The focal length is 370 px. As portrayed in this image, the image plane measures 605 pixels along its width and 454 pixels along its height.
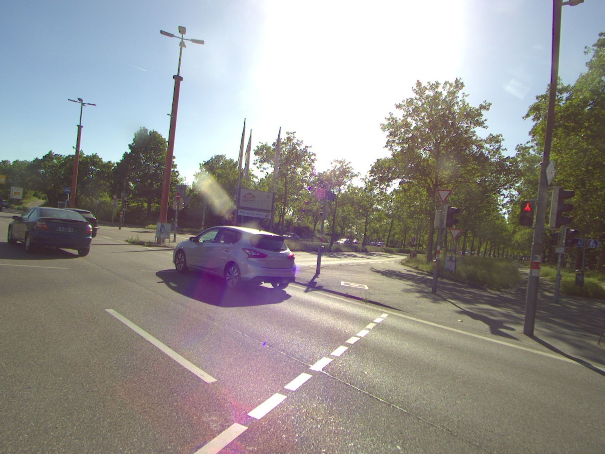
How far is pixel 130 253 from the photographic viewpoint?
1489cm

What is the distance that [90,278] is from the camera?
820 cm

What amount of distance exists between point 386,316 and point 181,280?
17.2 feet

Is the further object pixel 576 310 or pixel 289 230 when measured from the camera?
pixel 289 230

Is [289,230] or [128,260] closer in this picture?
[128,260]

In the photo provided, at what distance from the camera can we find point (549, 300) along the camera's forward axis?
16.7 meters

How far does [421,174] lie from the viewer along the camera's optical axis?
27189 millimetres

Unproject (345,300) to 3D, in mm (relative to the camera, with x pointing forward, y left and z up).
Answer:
(9861, -1141, -1879)

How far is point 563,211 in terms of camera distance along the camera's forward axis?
26.0ft

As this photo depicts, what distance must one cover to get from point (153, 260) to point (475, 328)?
421 inches

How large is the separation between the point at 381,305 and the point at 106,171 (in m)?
58.7

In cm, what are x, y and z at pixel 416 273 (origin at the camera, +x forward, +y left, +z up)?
(2493, -757, -297)

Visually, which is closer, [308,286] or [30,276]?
[30,276]

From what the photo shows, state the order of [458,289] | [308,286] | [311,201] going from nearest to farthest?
[308,286] < [458,289] < [311,201]

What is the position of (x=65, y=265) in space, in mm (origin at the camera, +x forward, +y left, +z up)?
(9590, 6178, -969)

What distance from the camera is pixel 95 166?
2603 inches

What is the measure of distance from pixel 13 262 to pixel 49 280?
266 centimetres

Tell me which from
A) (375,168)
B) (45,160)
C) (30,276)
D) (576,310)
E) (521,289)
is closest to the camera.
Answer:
(30,276)

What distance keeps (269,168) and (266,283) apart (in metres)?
29.5

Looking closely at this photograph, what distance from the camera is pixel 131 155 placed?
183 feet

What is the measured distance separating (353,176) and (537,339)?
44.0 m

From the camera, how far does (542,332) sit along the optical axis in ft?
28.2

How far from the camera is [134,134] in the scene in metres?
55.9
